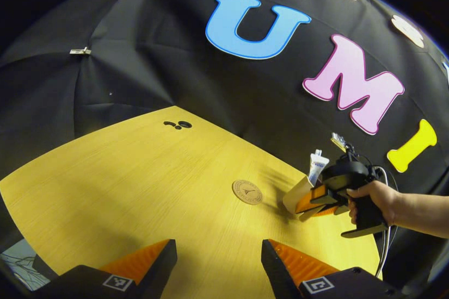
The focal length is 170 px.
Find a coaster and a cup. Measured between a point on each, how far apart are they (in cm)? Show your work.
Coaster: at (247, 192), depth ≈ 45.4 cm
Cup: at (297, 196), depth ≈ 40.0 cm
Difference across the image ≈ 12.2 cm
Depth difference = 45.4 - 40.0 = 5.4 cm
Straight-line distance = √(difference across the image² + depth difference²) = √(12.2² + 5.4²) = 13.3 cm
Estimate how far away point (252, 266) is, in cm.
27.3
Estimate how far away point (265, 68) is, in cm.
49.8
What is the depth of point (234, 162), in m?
0.55
